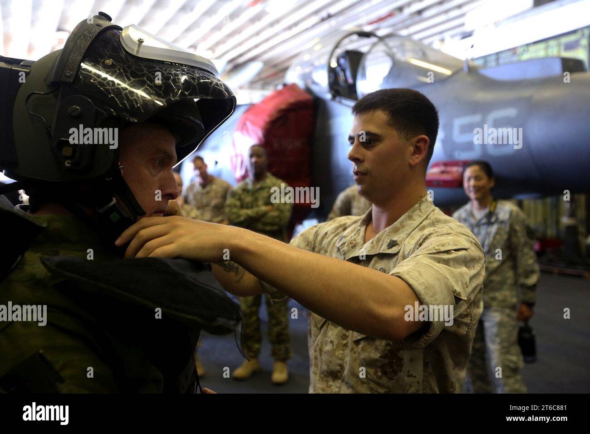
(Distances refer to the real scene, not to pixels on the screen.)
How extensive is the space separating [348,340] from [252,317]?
2.23 metres

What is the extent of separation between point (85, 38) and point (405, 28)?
6659mm

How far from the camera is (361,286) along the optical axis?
83 centimetres

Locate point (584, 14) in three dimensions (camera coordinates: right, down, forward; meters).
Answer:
(1.81, -1.27, 2.60)

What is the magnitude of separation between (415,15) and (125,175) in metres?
6.39

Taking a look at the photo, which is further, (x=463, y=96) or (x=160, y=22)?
(x=160, y=22)

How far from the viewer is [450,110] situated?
2812mm

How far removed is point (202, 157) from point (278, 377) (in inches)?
110

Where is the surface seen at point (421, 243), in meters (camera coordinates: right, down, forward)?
(0.35, 0.07, 1.15)

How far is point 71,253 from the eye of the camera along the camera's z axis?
804 millimetres

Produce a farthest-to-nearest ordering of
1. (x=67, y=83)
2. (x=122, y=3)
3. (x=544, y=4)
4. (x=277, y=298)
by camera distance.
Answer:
(x=122, y=3), (x=544, y=4), (x=277, y=298), (x=67, y=83)

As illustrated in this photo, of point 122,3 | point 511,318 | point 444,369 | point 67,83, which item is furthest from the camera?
point 122,3

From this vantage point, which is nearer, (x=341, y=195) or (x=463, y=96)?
(x=463, y=96)

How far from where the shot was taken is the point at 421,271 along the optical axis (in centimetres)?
92

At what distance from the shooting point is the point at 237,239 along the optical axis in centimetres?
81

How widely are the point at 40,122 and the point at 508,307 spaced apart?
273 cm

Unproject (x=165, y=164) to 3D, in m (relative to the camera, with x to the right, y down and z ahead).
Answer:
(-0.28, -0.11, 0.90)

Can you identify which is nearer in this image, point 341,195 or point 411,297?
point 411,297

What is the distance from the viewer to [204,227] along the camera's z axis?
2.62 ft

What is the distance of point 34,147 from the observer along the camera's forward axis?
83 centimetres

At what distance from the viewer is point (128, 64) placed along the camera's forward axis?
824mm

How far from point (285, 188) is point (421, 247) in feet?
8.18

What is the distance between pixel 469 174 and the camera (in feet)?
8.88
